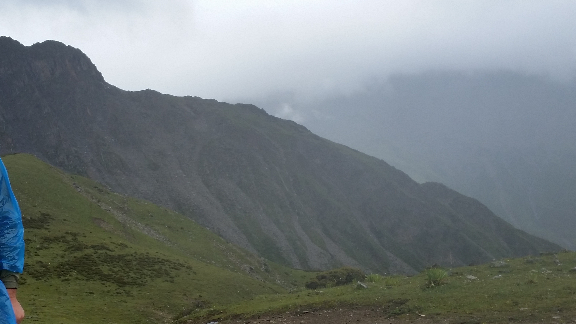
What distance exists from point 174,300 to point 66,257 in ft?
48.3

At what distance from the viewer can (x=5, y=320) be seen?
5.73 m

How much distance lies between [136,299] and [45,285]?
29.2ft

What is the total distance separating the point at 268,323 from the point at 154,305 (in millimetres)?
26813

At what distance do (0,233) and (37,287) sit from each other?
5076 cm

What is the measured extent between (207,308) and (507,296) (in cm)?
2281

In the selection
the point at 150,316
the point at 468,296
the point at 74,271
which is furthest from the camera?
the point at 74,271

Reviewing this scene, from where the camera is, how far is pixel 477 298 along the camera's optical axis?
89.2 feet

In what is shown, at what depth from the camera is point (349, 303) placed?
1189 inches

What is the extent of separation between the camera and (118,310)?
48707mm

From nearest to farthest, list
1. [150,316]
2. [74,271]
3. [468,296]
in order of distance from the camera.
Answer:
[468,296], [150,316], [74,271]

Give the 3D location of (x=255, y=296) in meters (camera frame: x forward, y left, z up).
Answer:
(55.05, 3.26, -13.00)

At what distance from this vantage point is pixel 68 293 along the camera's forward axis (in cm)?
5165

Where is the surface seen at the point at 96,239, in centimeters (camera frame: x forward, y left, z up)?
(7104, 2475, -1000)

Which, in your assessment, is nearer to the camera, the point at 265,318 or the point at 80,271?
the point at 265,318

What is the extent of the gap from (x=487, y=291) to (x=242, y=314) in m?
13.2

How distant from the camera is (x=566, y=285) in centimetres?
2736

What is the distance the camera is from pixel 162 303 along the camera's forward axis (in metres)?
54.1

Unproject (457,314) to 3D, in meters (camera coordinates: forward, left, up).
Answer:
(25.02, -6.84, -6.34)

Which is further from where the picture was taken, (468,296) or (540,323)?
(468,296)

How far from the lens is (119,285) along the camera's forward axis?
57.7m

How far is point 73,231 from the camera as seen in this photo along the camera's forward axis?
70.9 meters

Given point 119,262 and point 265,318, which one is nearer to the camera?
point 265,318
